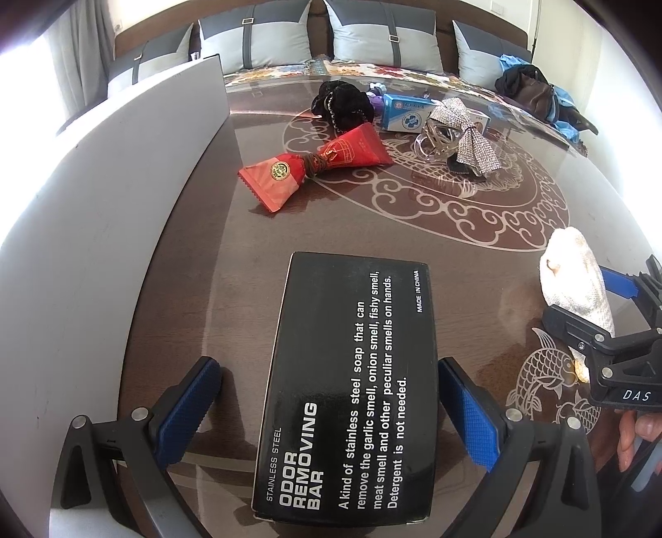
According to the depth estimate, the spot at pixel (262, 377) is 11.2 cm from the camera.
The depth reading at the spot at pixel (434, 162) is 20.7 cm.
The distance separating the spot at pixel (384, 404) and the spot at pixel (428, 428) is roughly 1.8 cm.
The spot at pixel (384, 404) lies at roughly 7.3 cm from the camera.
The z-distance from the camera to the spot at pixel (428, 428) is 6.8 cm.
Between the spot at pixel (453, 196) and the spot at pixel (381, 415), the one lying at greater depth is the spot at pixel (453, 196).
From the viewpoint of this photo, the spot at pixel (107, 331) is 9.9 cm away.
